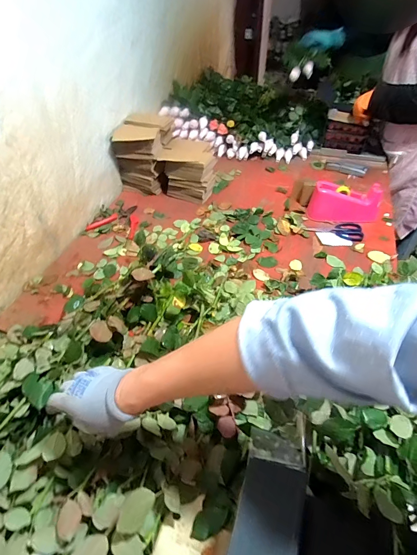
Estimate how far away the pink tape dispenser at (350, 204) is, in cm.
97.9
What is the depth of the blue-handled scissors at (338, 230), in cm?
97.8
